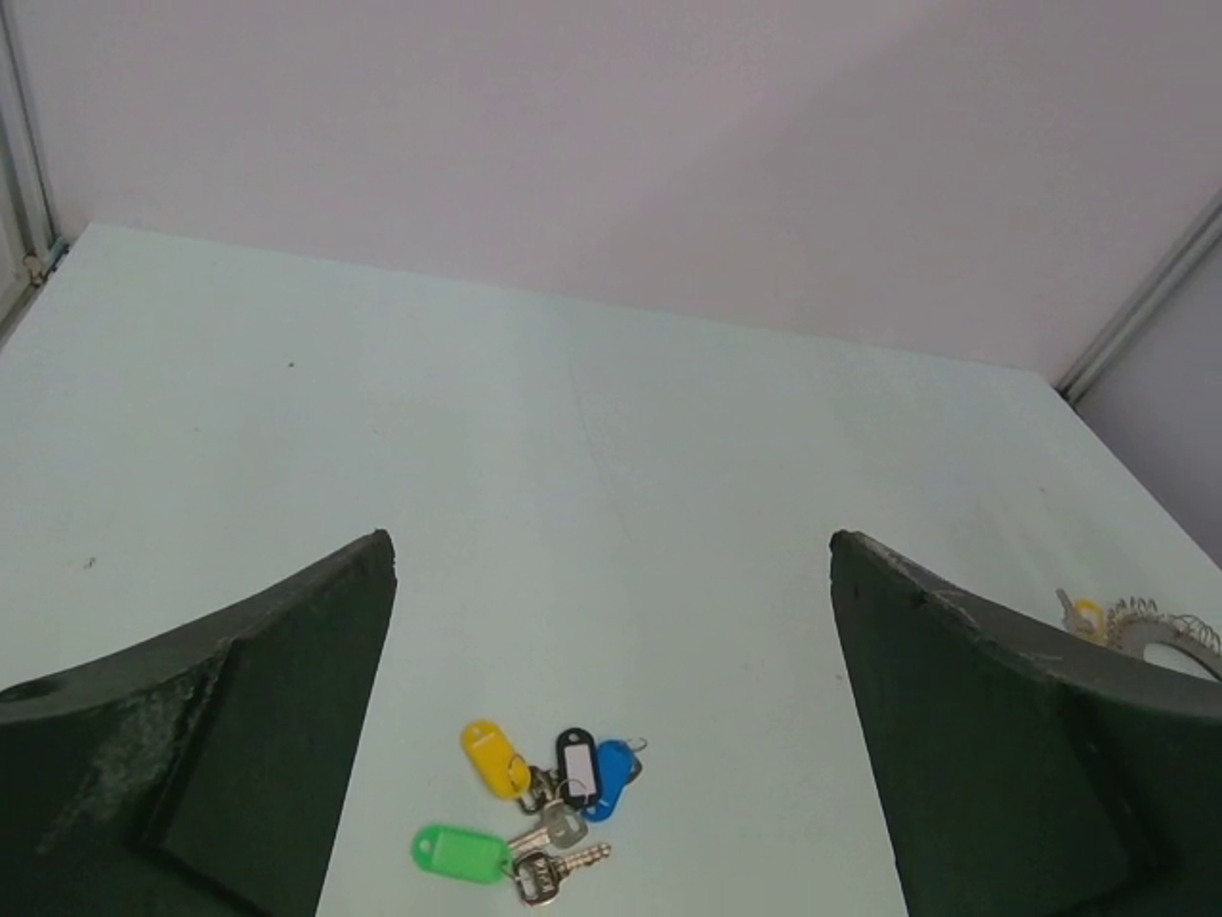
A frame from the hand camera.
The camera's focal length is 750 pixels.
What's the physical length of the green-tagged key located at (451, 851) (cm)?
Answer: 4.8
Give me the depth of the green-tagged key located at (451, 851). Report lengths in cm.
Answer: 36.0
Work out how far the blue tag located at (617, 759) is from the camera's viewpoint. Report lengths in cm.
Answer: 42.1
